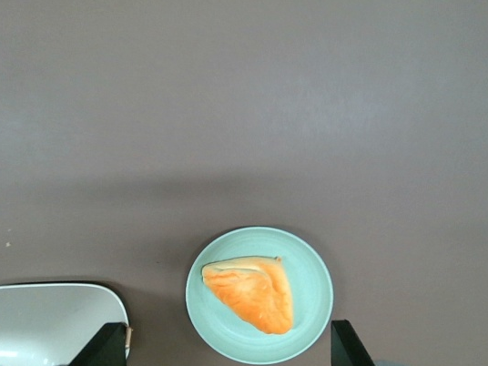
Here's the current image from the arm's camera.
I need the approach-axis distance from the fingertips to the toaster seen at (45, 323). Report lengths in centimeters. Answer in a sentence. The approach depth from the fingertips to the toaster seen at (45, 323) is about 22.3 centimeters.
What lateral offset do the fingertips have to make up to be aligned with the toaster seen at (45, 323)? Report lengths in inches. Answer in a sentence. The left/right displacement of the toaster seen at (45, 323) relative to the tool tip is 8.9 inches left.
